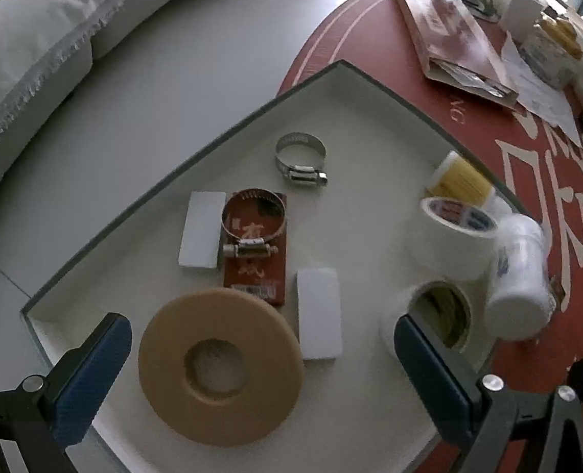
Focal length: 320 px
### The folder near (448, 31) and the red packet near (257, 256): distance?
approx. 362 mm

### Check whether the yellow-capped bottle near (461, 177) lies at a greater depth than point (173, 13). Yes or no?
no

### Please identify which of the white bottle near (520, 277) and point (112, 184) is nearest the camera.
the white bottle near (520, 277)

### Assess if the folder near (448, 31) is at a larger distance from the camera than the red packet near (257, 256). Yes or no?
yes

